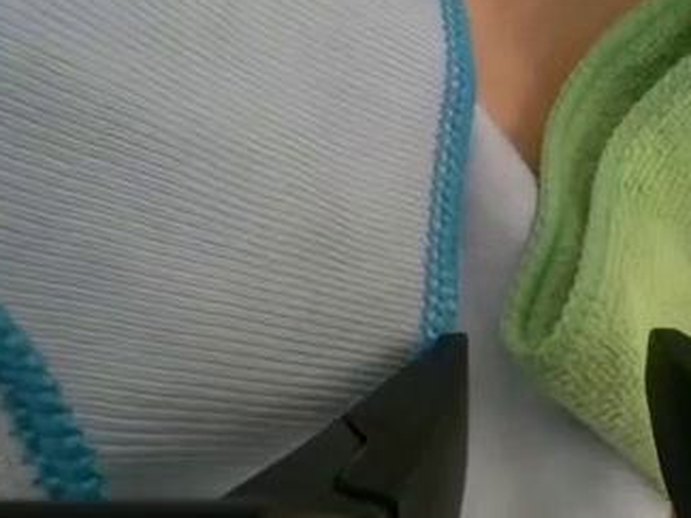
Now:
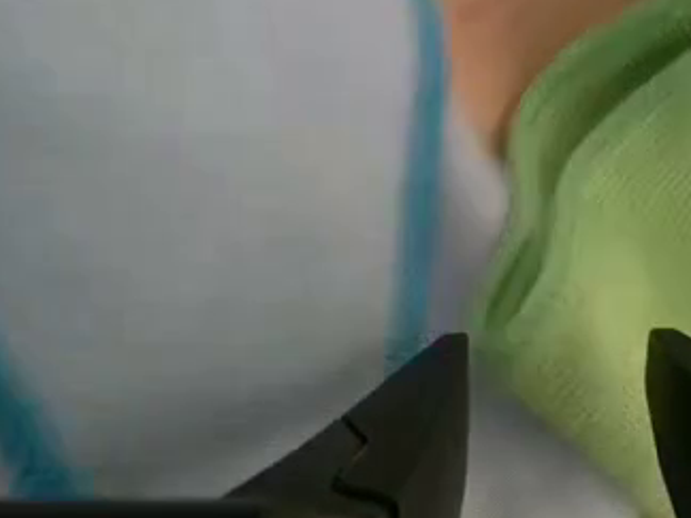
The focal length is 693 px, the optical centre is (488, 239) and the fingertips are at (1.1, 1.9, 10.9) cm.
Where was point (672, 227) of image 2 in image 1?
out of view
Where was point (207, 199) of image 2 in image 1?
[236, 197]
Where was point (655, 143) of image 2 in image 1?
out of view
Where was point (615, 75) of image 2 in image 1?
[655, 49]
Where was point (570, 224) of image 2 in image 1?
[603, 215]
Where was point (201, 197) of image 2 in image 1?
[230, 194]
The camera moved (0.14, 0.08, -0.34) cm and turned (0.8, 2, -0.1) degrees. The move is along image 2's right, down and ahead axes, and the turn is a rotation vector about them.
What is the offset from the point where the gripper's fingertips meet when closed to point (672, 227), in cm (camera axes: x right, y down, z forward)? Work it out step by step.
Match in image 1: out of view, so can't triangulate
Depth ≈ 14.9 cm
Right of the camera = (x - centre x) * depth / focal length = (672 - 488) * 14.9 / 693 = 4.0 cm
Down from the camera = (y - centre y) * depth / focal length = (227 - 239) * 14.9 / 693 = -0.3 cm
Offset = (right, down, depth) - fingertips = (4.0, -0.3, 14.9) - (1.1, 1.9, 10.9) = (2.9, -2.2, 4.0) cm
Would closing now pinch that exact spot? no
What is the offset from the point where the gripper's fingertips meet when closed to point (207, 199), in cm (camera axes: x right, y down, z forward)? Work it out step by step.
Match in image 1: (236, 197)
Lens distortion: small
Corrected for the turn = (236, 197) rotated by (-0.8, -2, 0.1) degrees = (209, 206)
Shift in y = 206 - 199 = 7 px, too small to triangulate
Depth ≈ 9.8 cm
Right of the camera = (x - centre x) * depth / focal length = (207 - 488) * 9.8 / 693 = -4.0 cm
Down from the camera = (y - centre y) * depth / focal length = (199 - 239) * 9.8 / 693 = -0.6 cm
Offset = (right, down, depth) - fingertips = (-4.0, -0.6, 9.8) - (1.1, 1.9, 10.9) = (-5.1, -2.5, -1.1) cm
Would closing now pinch that exact spot? no
